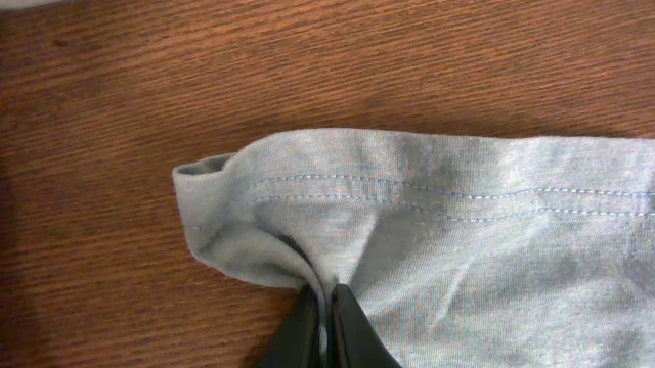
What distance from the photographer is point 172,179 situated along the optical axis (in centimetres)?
10.7

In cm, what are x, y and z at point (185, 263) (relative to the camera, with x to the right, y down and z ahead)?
(-4.5, 2.5, 10.4)

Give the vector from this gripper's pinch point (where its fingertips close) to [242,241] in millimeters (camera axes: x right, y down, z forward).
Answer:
(-26, -16, 8)

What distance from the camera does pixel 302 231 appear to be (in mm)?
104

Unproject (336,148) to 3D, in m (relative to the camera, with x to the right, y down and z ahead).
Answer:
(0.002, -0.011, 0.103)

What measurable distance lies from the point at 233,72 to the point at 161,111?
27 millimetres

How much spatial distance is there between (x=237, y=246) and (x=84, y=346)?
0.187ft

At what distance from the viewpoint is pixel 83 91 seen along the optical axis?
0.365 feet

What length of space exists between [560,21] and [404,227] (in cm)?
8.6

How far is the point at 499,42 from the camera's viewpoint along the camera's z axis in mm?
108

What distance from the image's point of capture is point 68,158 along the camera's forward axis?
0.109 metres

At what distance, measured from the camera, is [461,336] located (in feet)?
0.327

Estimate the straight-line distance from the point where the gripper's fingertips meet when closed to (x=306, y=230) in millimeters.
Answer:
22

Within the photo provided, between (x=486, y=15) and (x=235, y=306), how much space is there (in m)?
0.124

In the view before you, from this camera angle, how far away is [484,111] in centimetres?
10.6

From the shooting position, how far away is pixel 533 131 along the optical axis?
10.4 centimetres

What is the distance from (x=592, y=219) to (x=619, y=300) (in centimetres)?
2.5

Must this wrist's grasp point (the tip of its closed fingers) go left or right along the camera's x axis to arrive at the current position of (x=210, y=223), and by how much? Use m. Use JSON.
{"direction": "left", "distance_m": 0.036}

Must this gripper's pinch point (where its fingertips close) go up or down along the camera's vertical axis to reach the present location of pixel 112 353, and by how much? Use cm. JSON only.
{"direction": "down", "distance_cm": 1.9}

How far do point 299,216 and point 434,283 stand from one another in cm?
4.6

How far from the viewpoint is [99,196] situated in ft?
0.352

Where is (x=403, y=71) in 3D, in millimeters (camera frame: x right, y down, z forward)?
(24, -37, 108)
